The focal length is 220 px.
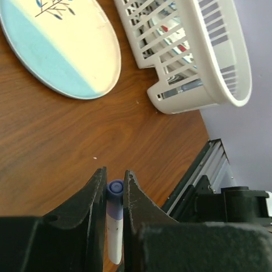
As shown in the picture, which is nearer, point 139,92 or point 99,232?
point 99,232

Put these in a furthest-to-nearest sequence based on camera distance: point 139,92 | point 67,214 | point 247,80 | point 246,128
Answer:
point 246,128
point 247,80
point 139,92
point 67,214

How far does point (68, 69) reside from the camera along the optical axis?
1.054ft

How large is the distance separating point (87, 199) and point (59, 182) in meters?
0.21

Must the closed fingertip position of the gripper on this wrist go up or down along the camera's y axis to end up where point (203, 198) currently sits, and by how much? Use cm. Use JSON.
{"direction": "down", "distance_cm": 11.6}

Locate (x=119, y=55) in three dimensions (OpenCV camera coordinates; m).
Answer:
(-0.030, -0.148, 0.407)

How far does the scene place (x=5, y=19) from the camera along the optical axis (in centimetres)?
26.0

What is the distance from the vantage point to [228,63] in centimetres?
59.7

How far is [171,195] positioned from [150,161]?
0.321 ft

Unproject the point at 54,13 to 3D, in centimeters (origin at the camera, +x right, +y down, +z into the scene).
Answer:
(-12.1, -18.1, 32.1)

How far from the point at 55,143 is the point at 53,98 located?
0.204ft

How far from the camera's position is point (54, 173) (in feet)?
0.93

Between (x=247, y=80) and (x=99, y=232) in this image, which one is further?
(x=247, y=80)

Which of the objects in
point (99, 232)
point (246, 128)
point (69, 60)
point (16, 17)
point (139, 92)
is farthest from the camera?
point (246, 128)

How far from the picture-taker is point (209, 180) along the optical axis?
2.043ft

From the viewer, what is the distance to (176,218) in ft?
1.52

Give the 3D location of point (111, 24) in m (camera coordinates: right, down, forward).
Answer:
(-0.048, -0.217, 0.428)

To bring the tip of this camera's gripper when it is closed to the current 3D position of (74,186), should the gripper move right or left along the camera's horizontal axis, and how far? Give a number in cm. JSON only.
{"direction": "left", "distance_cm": 7.2}

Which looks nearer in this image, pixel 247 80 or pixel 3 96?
pixel 3 96

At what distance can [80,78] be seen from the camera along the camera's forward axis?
33.5cm

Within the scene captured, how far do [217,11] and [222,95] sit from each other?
349mm

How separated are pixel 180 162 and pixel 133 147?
6.61 inches

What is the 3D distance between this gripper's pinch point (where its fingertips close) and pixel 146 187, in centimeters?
28.2

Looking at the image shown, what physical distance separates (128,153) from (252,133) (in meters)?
0.47

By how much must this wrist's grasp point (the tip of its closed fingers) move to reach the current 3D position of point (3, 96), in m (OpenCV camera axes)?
(-0.142, -0.072, 0.105)

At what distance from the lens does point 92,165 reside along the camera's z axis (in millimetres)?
331

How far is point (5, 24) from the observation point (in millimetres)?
258
